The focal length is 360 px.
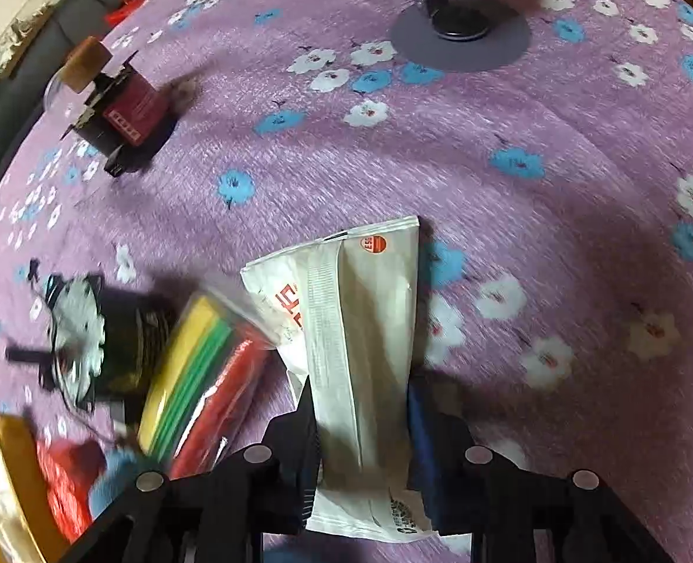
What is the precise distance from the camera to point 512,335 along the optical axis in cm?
12.1

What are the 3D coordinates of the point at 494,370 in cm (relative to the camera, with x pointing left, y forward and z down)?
(-5.4, 12.0, 3.2)

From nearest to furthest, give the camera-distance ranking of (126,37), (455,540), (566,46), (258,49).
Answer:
(455,540) → (566,46) → (258,49) → (126,37)

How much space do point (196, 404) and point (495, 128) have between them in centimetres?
17.5

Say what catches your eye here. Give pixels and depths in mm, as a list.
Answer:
- purple cloth [573, 133]: 129 mm
- striped sponge pack [198, 373]: 135 mm
- white packet [362, 344]: 108 mm
- black wired gadget [92, 344]: 122 mm

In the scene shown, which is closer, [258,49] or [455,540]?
[455,540]

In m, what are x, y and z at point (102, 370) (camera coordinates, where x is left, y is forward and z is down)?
(0.101, 0.121, 0.036)

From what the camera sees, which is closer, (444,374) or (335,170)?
(444,374)

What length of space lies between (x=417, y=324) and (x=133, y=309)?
0.126 m

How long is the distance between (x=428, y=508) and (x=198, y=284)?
0.478 ft

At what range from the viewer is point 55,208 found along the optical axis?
263 millimetres

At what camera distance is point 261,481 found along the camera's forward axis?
0.072 meters

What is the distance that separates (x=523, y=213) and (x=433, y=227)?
37mm

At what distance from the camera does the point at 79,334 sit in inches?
4.95

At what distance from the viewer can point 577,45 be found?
0.138 m

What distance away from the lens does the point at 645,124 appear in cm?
11.8

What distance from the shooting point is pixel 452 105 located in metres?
0.151

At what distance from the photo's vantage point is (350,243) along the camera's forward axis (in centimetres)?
12.0
